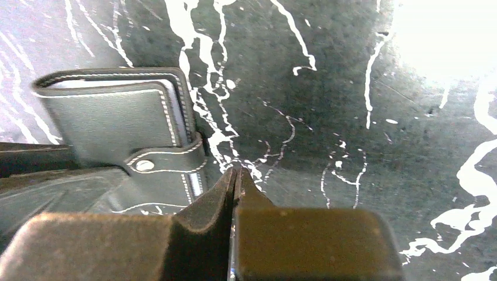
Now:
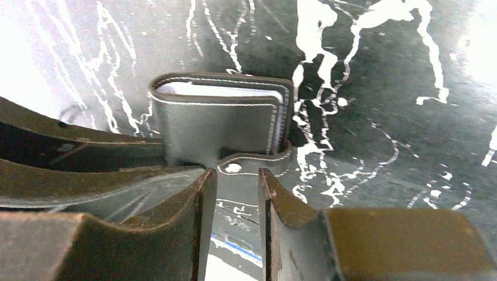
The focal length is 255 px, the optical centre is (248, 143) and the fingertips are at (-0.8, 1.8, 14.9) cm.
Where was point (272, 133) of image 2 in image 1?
[171, 122]
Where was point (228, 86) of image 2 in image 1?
[119, 80]
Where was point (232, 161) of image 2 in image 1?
[141, 157]
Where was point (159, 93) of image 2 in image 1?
[40, 89]
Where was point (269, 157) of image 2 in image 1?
[177, 150]
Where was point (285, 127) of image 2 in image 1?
[189, 119]
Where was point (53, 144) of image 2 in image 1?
out of view
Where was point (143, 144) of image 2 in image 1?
[47, 150]
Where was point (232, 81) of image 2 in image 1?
[122, 74]
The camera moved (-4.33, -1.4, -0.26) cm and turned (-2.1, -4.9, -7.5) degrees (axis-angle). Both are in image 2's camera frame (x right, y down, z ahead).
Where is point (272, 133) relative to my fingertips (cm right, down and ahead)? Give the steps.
Same point in image 1: (171, 122)
Lens distortion: small
With the camera's turn undone = (171, 122) rotated by (2.1, 4.9, 7.5) degrees = (198, 105)
Disparity in x = 198 - 272 = -74 px
Pixels from centre = 198 - 248 = -50 px
Depth = (focal length × move right - pixels from centre × move ahead) / disparity = (255 × (-4.33) - (-50) × (-0.26)) / (-74) = (-1104.15 - 13) / (-74) = -1117.15 / (-74) = 15.1 cm
Right of the camera = (x - centre x) × depth / focal length = (272 - 248) × 15.1 / 255 = 1.4 cm
Down from the camera = (y - centre y) × depth / focal length = (133 - 143) × 15.1 / 255 = -0.6 cm
Offset = (right, down, depth) - fingertips = (1.4, -0.6, 15.1) - (-0.8, 1.8, 14.9) = (2.2, -2.4, 0.2) cm
Would closing now pinch that exact spot? no
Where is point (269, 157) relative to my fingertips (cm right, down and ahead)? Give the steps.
Same point in image 1: (177, 150)
Lens distortion: small
With the camera's turn undone = (177, 150) rotated by (2.1, 4.9, 7.5) degrees = (200, 133)
Disparity in x = 200 - 269 = -69 px
Pixels from centre = 200 - 248 = -48 px
Depth = (focal length × move right - pixels from centre × move ahead) / disparity = (255 × (-4.33) - (-48) × (-0.26)) / (-69) = (-1104.15 - 12.48) / (-69) = -1116.63 / (-69) = 16.2 cm
Right of the camera = (x - centre x) × depth / focal length = (269 - 248) × 16.2 / 255 = 1.3 cm
Down from the camera = (y - centre y) × depth / focal length = (157 - 143) × 16.2 / 255 = 0.9 cm
Offset = (right, down, depth) - fingertips = (1.3, 0.9, 16.2) - (-0.8, 1.8, 14.9) = (2.1, -0.9, 1.3) cm
Would closing now pinch that exact spot? maybe
